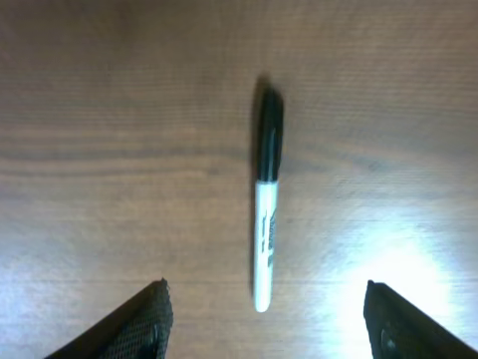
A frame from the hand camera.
Question: my fingertips and the pen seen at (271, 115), less than 20 cm apart? Return JSON.
Answer: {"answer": true}

